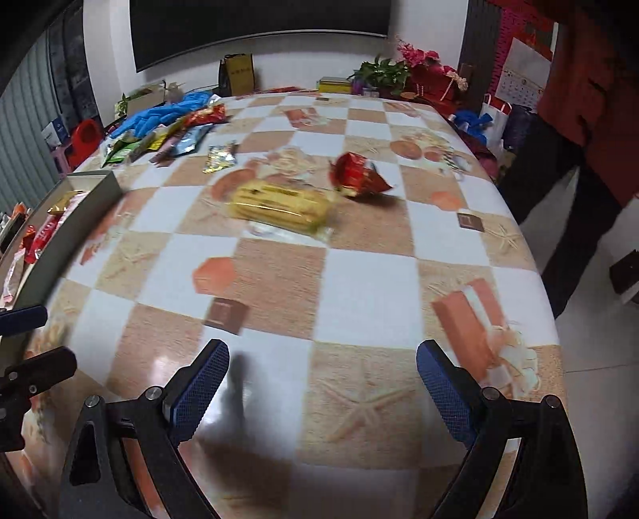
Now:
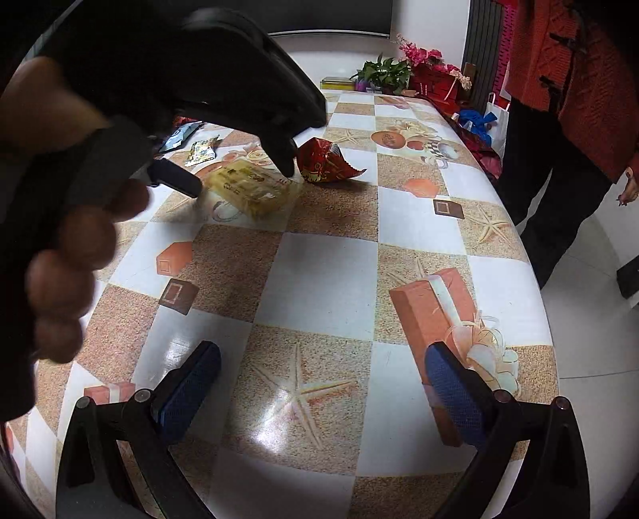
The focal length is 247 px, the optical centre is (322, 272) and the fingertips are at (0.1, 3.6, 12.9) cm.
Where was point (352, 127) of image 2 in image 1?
[369, 136]
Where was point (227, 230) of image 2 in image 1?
[267, 246]
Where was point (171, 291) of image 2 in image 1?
[217, 311]
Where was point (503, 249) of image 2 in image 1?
[518, 260]
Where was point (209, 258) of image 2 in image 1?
[253, 275]
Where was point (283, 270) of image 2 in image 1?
[334, 287]
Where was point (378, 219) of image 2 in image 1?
[412, 234]
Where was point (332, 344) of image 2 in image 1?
[389, 355]
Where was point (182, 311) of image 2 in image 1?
[233, 331]
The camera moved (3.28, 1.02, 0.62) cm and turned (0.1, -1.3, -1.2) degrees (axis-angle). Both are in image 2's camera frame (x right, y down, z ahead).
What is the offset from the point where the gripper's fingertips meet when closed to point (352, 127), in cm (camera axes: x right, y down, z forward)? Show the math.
Same point in image 1: (369, 136)
Lens distortion: too large to triangulate
Depth: about 26.8 cm
Right of the camera: about 3.7 cm
Down from the camera: about -18.1 cm
Offset = (right, down, depth) - fingertips = (3.7, -18.1, 26.8) - (0.1, 3.6, 12.9) = (3.6, -21.7, 13.9) cm
Would closing now pinch that exact spot? no
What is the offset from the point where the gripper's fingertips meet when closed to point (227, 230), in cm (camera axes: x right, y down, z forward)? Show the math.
Same point in image 1: (267, 246)
Lens distortion: too large to triangulate
Depth: about 16.0 cm
Right of the camera: about -6.6 cm
Down from the camera: about -2.9 cm
Offset = (right, down, depth) - fingertips = (-6.6, -2.9, 16.0) - (0.1, 3.6, 12.9) = (-6.7, -6.5, 3.1) cm
Would closing now pinch that exact spot? no
